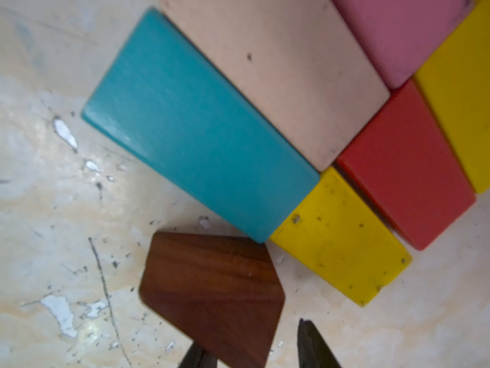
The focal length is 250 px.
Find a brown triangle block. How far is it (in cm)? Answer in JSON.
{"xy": [210, 285], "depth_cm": 7.7}
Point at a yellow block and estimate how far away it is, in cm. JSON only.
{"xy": [471, 82], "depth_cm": 7.9}
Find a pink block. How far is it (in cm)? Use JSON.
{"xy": [400, 18], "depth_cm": 6.5}
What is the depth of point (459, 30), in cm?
7.2
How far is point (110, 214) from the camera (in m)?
0.08
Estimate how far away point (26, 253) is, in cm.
8.3
